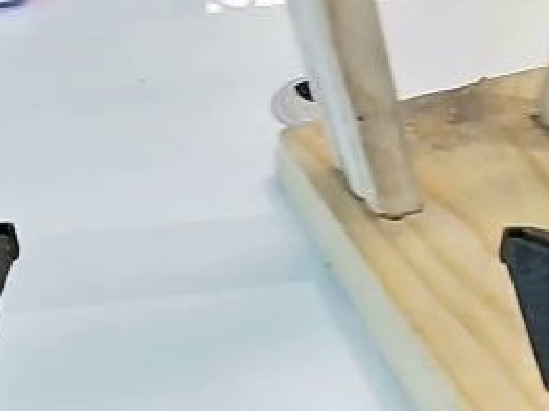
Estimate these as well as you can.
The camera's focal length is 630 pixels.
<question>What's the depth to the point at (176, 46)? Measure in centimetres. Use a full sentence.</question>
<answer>From where the picture was taken, the point at (176, 46) is about 39.4cm away.</answer>
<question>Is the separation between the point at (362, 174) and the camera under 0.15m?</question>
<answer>no</answer>
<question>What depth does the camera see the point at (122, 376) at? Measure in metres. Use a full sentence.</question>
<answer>The range from the camera to the point at (122, 376) is 0.201m.</answer>
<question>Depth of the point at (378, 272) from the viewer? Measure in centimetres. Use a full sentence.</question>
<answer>From where the picture was taken, the point at (378, 272) is about 19.8cm away.</answer>
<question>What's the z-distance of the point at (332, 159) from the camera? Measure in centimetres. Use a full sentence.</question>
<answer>The estimated depth of the point at (332, 159) from the camera is 24.7cm.</answer>
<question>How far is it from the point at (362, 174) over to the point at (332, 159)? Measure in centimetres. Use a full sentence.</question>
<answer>The point at (362, 174) and the point at (332, 159) sit about 3.8cm from each other.</answer>
